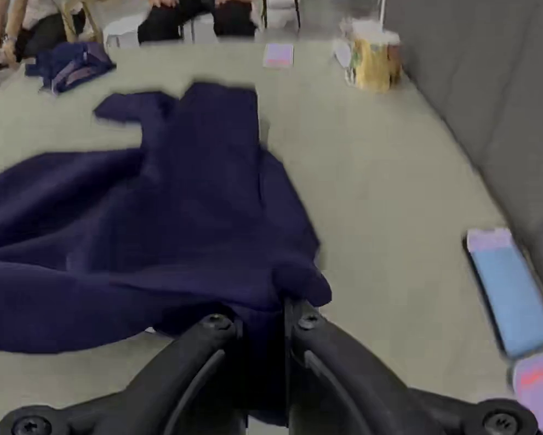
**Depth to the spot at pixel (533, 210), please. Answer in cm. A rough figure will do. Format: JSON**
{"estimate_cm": 29}

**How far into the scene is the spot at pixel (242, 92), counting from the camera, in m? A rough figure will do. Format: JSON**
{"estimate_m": 0.48}

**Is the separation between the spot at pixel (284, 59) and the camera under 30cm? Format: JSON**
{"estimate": false}

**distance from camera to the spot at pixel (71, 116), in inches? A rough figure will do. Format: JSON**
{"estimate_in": 21}

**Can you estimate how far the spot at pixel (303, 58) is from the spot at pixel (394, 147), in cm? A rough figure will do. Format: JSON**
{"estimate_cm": 41}

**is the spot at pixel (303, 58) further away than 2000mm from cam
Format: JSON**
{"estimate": false}

